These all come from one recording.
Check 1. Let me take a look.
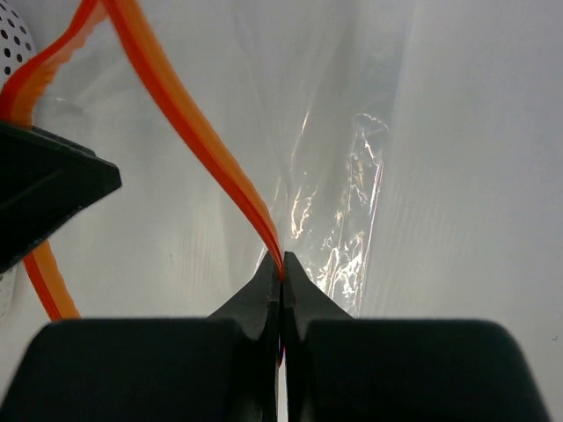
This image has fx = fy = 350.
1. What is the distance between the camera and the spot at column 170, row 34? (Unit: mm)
258 mm
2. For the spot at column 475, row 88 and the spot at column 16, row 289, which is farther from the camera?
the spot at column 16, row 289
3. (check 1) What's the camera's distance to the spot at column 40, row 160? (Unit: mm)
141 mm
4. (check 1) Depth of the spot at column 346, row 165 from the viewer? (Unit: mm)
268 mm
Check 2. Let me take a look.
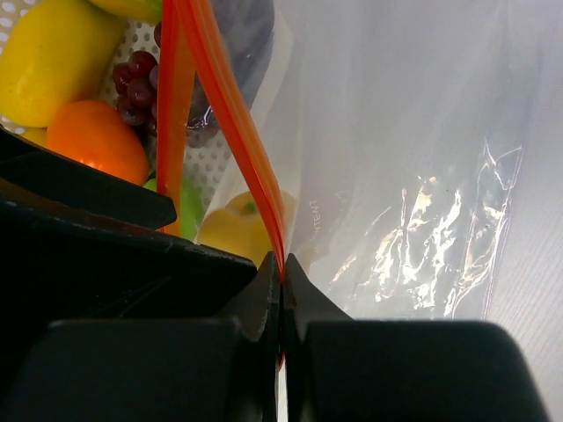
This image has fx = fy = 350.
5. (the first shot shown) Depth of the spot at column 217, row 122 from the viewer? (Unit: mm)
270 mm
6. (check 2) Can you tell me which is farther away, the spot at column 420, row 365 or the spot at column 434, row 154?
the spot at column 434, row 154
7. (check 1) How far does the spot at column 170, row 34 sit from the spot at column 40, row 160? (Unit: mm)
164 mm
